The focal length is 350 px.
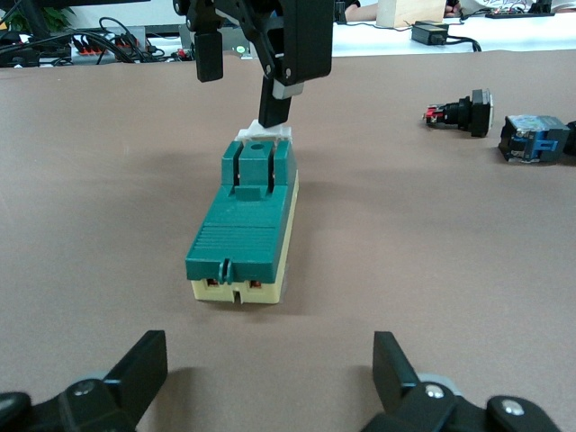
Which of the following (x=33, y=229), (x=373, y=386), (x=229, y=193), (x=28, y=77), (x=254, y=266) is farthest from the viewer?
(x=28, y=77)

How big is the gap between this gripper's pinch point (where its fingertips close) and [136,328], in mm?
65

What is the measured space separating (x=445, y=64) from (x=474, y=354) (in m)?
0.576

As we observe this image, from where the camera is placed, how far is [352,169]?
0.967 ft

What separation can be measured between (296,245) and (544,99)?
1.343ft

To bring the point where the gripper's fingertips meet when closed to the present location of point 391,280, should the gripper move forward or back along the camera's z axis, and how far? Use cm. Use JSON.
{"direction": "forward", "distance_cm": 2.3}

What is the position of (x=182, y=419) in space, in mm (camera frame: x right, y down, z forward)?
(-41, 76, 132)

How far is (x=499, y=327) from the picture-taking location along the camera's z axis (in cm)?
16.0

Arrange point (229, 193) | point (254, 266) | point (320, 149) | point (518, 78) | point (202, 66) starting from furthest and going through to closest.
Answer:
point (518, 78)
point (320, 149)
point (202, 66)
point (229, 193)
point (254, 266)

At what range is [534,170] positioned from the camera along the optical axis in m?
0.281

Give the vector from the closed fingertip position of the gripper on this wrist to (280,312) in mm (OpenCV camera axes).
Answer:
(5, -16, 8)

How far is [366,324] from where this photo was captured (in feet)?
0.539

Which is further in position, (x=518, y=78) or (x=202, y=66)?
(x=518, y=78)

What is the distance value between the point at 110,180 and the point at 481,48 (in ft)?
2.421

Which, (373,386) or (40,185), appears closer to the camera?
(373,386)

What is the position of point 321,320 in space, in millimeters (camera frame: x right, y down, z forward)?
(15, 48, 167)

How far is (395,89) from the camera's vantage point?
0.484 meters

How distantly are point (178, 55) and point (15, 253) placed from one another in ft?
2.186

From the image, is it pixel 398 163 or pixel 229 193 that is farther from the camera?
pixel 398 163

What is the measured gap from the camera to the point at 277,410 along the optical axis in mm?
133

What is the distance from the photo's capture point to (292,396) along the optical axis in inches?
5.41

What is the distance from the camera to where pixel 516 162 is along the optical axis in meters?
0.294

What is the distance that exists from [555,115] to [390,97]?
0.601 feet

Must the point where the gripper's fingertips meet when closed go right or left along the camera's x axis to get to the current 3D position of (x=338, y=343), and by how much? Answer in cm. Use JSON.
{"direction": "right", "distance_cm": 3.2}

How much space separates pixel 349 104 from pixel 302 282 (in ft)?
1.024

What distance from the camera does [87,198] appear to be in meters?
0.271

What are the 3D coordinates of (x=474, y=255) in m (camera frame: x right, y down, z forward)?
(0.107, 0.020, 0.201)
